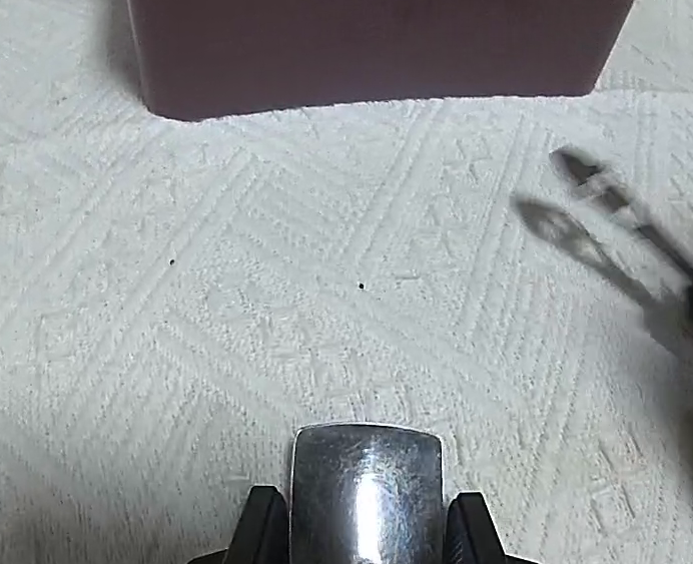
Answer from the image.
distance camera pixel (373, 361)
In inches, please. 5.8 inches
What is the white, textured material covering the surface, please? A patterned cloth
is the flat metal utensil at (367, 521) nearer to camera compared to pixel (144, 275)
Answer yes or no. yes
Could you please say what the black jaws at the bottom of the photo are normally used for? They are normally used for gripping and holding objects.
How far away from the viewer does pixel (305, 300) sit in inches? 6.1 inches
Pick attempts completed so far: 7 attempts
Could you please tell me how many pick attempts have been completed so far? So far, 7 attempts have been completed.
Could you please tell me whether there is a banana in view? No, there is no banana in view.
